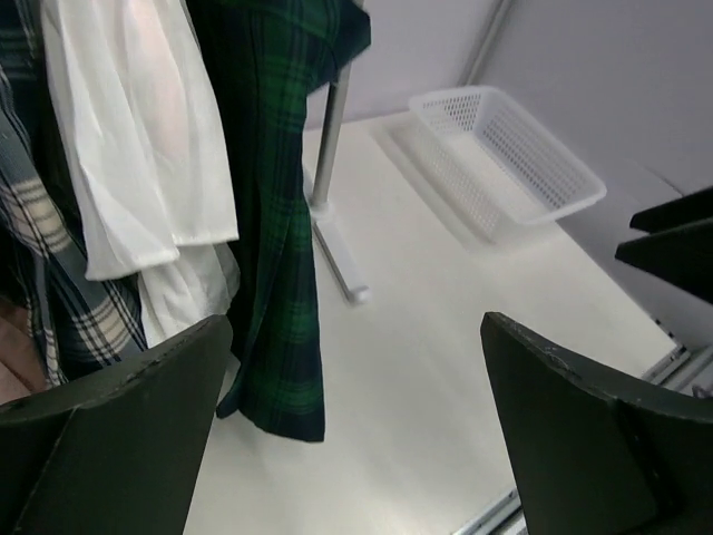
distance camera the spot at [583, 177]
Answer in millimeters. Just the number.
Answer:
835
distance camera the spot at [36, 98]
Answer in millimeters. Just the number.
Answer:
209
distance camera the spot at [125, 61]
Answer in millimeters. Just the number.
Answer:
214
